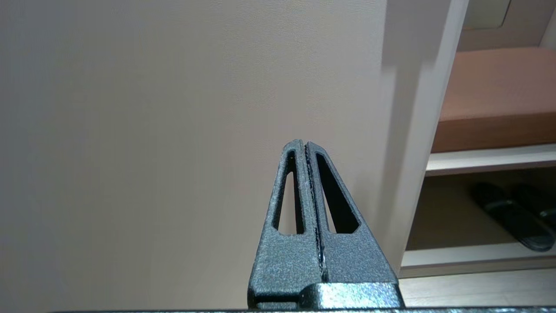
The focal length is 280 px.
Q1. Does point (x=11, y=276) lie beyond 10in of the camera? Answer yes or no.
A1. Yes.

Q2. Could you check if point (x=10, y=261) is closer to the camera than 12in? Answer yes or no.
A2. No.

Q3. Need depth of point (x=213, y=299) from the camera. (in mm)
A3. Maybe 645mm.

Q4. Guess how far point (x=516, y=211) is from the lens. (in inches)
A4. The camera is 34.1in from point (x=516, y=211).

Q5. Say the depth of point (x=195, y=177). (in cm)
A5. The camera is 45.2cm from point (x=195, y=177).

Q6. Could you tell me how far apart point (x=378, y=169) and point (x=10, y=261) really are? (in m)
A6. 0.709m

